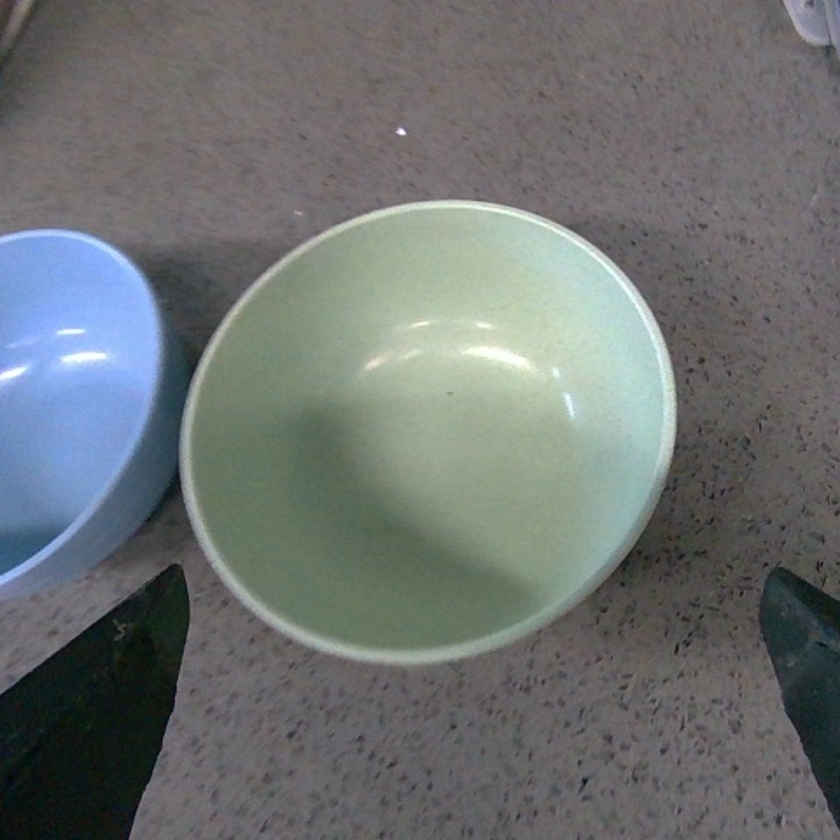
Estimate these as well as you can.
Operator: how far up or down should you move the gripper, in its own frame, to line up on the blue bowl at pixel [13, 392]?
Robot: 0.057 m down
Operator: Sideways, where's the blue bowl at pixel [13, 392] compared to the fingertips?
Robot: 0.164 m left
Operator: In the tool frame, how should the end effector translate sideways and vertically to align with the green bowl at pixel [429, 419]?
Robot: 0.001 m right / 0.046 m down
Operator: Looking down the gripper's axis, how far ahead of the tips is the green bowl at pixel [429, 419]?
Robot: 0.131 m
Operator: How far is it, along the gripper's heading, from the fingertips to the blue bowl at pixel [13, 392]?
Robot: 0.171 m
